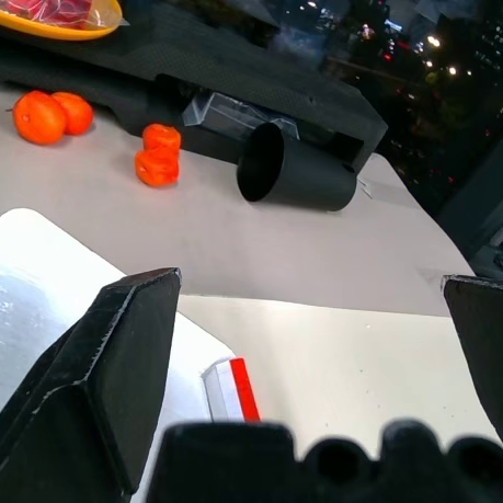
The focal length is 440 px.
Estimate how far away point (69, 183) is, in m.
0.322
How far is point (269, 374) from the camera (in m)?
0.262
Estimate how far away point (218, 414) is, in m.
0.212
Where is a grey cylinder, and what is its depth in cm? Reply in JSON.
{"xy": [285, 170], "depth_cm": 37.7}
